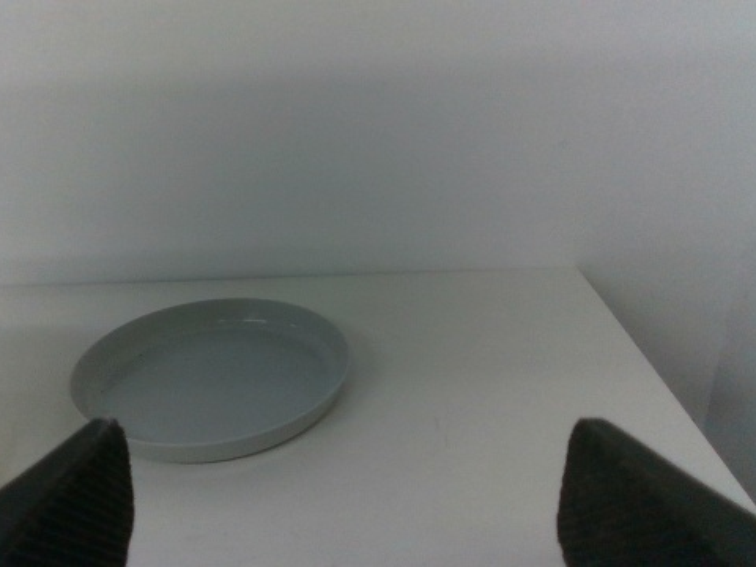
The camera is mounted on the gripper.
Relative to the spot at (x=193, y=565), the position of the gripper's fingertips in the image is higher.
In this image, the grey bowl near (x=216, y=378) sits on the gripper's left.
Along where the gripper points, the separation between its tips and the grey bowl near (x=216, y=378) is 33.8 cm.
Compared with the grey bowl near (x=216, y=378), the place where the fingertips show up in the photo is lower.
